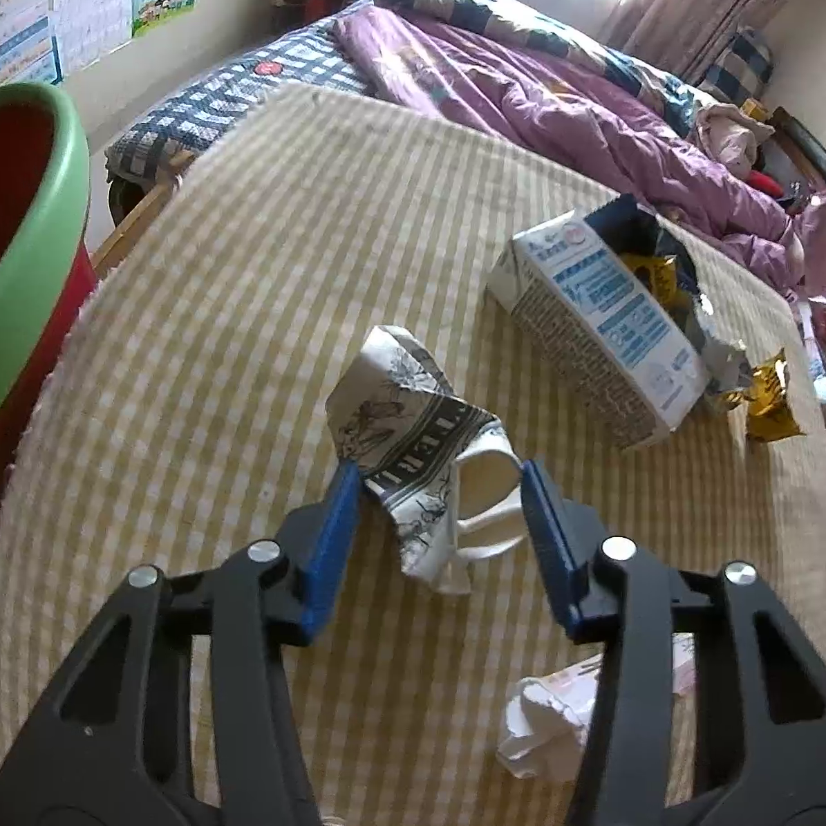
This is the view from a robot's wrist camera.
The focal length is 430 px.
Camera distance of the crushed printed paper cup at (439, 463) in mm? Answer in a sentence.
The crushed printed paper cup at (439, 463) lies at roughly 129 mm from the camera.
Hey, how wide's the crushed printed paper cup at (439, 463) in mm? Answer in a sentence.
A grasp on the crushed printed paper cup at (439, 463) requires a jaw opening of about 46 mm.
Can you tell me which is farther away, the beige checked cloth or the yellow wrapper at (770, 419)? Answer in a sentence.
For the beige checked cloth versus the yellow wrapper at (770, 419), the deeper object is the yellow wrapper.
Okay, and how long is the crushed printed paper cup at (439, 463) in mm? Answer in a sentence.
In the real world, the longest dimension of the crushed printed paper cup at (439, 463) is about 77 mm.
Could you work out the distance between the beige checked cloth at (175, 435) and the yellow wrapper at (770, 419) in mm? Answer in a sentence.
The 3D distance between the beige checked cloth at (175, 435) and the yellow wrapper at (770, 419) comes to 313 mm.
